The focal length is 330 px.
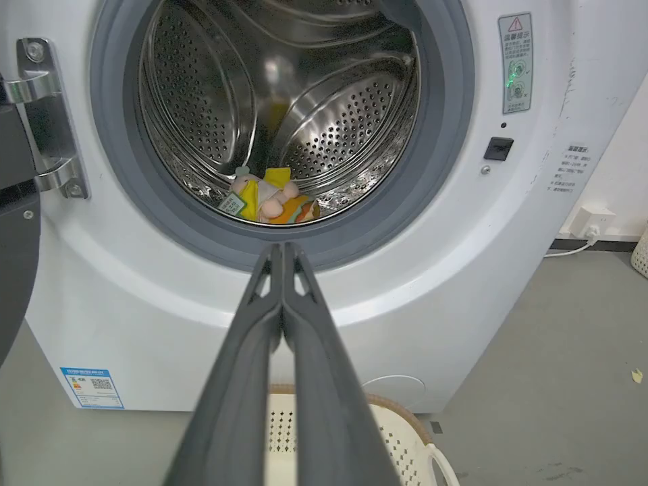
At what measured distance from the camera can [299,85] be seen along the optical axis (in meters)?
0.654

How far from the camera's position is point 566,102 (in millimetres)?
307

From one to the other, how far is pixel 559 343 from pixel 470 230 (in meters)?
0.645

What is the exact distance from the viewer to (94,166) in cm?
30.9

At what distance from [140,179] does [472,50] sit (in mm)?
327

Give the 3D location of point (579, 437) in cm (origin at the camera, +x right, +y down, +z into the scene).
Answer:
(47.9, 36.4, 63.2)

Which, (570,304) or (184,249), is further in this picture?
(570,304)

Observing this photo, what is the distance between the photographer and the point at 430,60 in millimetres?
310

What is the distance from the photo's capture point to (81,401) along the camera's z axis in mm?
480

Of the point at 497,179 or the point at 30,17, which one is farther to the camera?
the point at 497,179

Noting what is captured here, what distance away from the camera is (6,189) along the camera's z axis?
0.249m

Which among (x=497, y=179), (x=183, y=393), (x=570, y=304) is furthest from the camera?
(x=570, y=304)

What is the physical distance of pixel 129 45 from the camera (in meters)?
0.264

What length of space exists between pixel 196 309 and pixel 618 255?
4.784 ft

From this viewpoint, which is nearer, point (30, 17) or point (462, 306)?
point (30, 17)

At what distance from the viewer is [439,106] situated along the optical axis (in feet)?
1.064

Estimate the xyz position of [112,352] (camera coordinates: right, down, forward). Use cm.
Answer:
(-29.1, 15.0, 42.3)

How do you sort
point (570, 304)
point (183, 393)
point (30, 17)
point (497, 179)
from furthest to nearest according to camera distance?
1. point (570, 304)
2. point (183, 393)
3. point (497, 179)
4. point (30, 17)

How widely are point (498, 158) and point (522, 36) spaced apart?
10.6 cm

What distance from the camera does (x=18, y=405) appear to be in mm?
494

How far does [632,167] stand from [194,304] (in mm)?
1294

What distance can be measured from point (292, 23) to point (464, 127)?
16.24 inches

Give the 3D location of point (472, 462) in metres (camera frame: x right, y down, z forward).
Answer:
(0.251, 0.372, 0.562)
